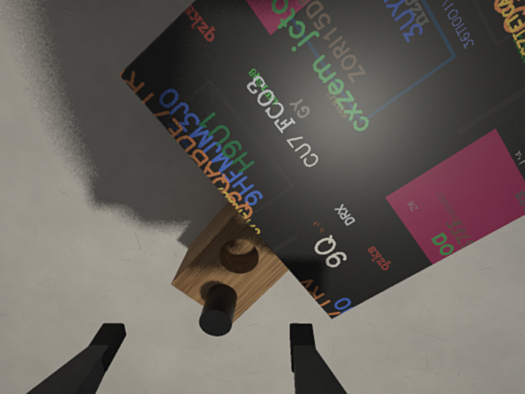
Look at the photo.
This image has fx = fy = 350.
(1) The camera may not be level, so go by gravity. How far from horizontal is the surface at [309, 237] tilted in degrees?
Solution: 0
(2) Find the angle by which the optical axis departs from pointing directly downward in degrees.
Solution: 23
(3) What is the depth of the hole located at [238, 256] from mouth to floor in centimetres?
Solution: 2
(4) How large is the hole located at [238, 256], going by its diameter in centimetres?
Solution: 2
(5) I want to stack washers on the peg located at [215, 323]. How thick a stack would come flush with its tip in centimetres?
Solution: 2
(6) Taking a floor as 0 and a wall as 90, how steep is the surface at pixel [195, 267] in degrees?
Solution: 0
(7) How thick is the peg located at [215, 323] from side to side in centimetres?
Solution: 2
